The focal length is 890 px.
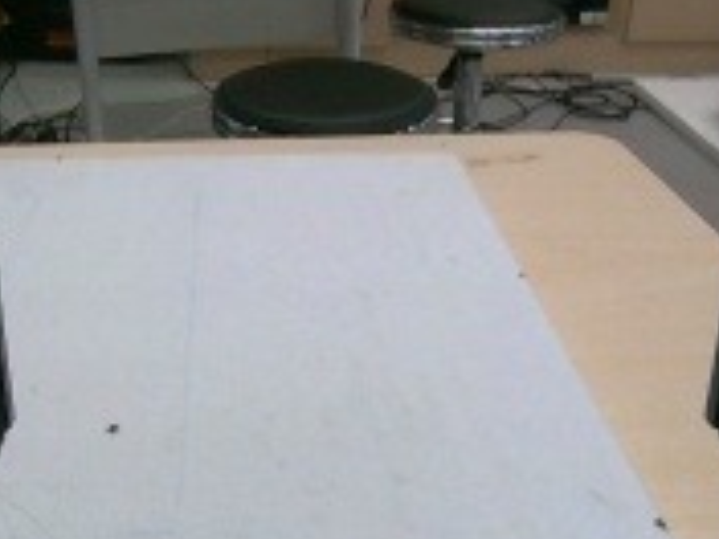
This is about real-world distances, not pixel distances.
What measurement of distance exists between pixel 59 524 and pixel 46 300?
115mm

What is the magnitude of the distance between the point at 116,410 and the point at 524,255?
203 millimetres

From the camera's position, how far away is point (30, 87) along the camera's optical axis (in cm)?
256.5

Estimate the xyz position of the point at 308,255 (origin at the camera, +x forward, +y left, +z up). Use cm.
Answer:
(35.2, 2.1, 0.6)

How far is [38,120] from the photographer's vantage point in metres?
2.32

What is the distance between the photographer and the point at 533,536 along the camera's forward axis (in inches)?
8.90

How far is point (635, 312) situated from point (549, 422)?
10.6cm

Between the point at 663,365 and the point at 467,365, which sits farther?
the point at 663,365

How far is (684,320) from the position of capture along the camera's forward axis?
0.35 metres

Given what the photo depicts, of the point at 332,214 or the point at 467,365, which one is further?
the point at 332,214

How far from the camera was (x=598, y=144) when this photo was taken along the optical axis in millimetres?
523

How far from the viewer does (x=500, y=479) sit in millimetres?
244

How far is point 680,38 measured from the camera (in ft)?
9.38

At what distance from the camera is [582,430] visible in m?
0.26

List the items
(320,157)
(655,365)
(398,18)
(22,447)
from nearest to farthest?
(22,447)
(655,365)
(320,157)
(398,18)

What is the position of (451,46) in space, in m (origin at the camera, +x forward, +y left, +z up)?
(1.602, -0.161, 0.399)

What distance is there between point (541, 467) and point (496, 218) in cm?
19.7

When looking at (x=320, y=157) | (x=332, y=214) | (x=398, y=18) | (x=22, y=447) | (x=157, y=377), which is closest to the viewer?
(x=22, y=447)

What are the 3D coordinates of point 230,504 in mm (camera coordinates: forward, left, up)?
(230, 34, -61)

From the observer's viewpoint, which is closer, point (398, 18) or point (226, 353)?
point (226, 353)

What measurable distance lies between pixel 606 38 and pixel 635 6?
0.12 meters

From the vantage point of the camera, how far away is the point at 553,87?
2.80 meters

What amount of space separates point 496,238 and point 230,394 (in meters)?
0.15
